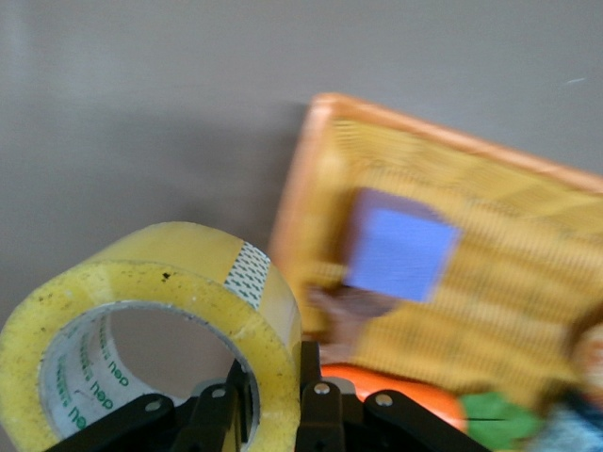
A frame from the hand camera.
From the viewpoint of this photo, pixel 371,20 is 11.1 inches away.
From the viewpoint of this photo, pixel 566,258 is 12.4 inches away.
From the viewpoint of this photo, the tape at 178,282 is 4.3 inches away.
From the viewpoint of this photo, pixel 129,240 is 5.0 inches away.
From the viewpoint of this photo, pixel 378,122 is 9.3 inches away.
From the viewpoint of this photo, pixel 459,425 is 12.6 inches away.
